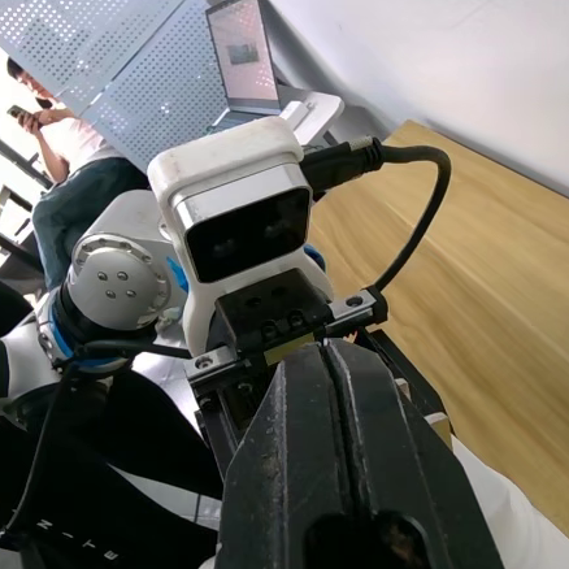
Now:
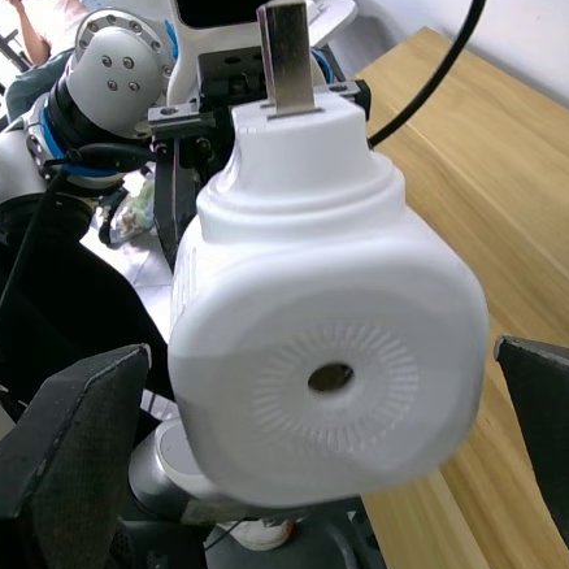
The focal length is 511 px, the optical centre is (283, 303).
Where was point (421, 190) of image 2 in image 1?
[429, 291]
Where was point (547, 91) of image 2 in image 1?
[538, 176]
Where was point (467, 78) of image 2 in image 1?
[457, 170]
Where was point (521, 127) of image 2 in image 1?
[519, 218]
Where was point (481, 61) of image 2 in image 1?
[469, 152]
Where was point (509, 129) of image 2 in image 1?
[507, 220]
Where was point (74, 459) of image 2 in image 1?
on the gripper
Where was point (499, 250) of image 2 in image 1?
[516, 353]
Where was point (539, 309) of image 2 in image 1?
[568, 419]
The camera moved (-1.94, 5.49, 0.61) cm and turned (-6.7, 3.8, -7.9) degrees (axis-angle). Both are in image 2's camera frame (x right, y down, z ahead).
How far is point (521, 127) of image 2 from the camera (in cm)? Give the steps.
Match in image 1: (519, 218)
Lens distortion: small
Without the rotation = (519, 218) rotated by (6.7, -3.8, 7.9) degrees = (497, 190)
Shift in y = 190 - 127 = 63 px
Pixels from centre = 190 - 303 = -113 px
Depth = (focal length · move down - pixels from centre · move ahead) / shift = (511 · 5.49 - (-113) · 0.61) / 63 = (2805.39 - (-68.93)) / 63 = 2874.32 / 63 = 45.6 cm
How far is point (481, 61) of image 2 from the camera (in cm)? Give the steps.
Match in image 1: (469, 152)
Lens distortion: small
Without the rotation = (469, 152) rotated by (6.7, -3.8, 7.9) degrees = (461, 115)
Shift in y = 115 - 61 = 54 px
Pixels from centre = 115 - 303 = -188 px
Depth = (focal length · move down - pixels from centre · move ahead) / shift = (511 · 5.49 - (-188) · 0.61) / 54 = (2805.39 - (-114.68)) / 54 = 2920.07 / 54 = 54.1 cm
